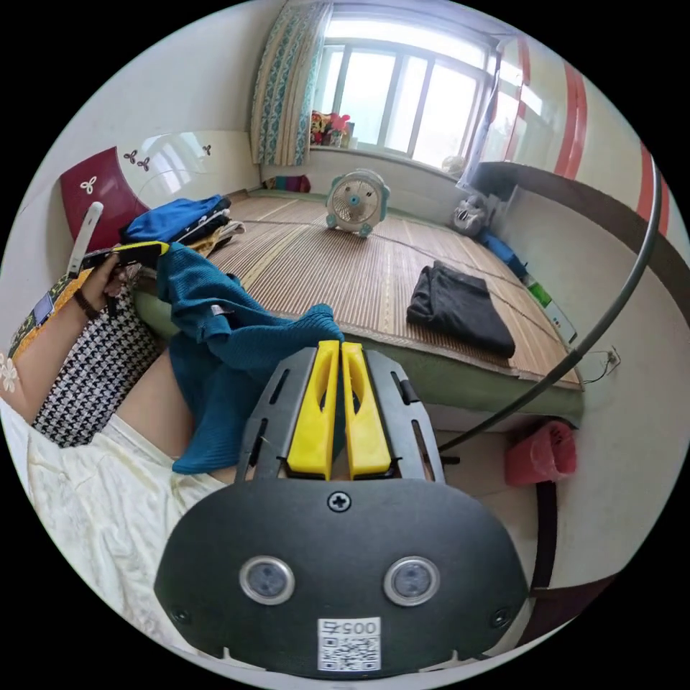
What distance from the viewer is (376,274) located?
599 millimetres

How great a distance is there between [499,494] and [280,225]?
61.35 inches

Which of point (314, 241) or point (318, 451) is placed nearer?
point (318, 451)

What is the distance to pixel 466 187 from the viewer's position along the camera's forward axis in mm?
1046

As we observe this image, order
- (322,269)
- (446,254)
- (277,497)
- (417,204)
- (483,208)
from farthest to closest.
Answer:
1. (417,204)
2. (483,208)
3. (446,254)
4. (322,269)
5. (277,497)

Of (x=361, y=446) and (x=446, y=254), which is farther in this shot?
(x=446, y=254)

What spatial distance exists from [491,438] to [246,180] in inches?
92.44

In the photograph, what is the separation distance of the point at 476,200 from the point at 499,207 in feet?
0.86

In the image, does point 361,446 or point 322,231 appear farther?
point 322,231

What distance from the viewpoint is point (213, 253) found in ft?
1.89

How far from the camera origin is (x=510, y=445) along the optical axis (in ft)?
2.45

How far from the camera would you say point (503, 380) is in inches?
16.39

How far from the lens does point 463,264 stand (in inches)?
31.82

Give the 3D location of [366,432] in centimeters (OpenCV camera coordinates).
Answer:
(0.7, 3.0, 7.0)

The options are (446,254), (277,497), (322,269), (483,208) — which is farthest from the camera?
(483,208)

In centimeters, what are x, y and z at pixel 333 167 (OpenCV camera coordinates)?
(-10.8, -146.8, 125.5)

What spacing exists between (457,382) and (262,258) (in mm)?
654

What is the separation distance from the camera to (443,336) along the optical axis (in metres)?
0.46

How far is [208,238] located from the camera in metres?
0.49

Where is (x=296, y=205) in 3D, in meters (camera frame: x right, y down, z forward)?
(-0.329, -0.926, 1.101)

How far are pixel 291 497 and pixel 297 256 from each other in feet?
2.21

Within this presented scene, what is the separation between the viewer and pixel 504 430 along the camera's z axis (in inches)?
30.49

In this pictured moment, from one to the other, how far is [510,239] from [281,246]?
5.375 feet
